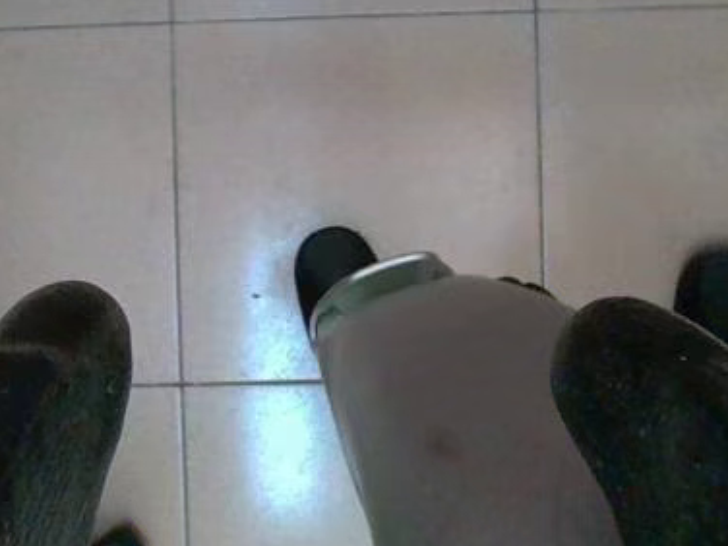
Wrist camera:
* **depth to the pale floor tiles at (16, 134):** 60.7 cm
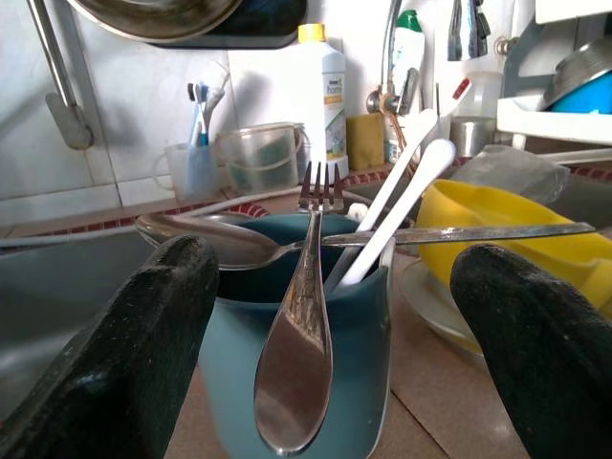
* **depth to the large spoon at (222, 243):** 15.3 cm
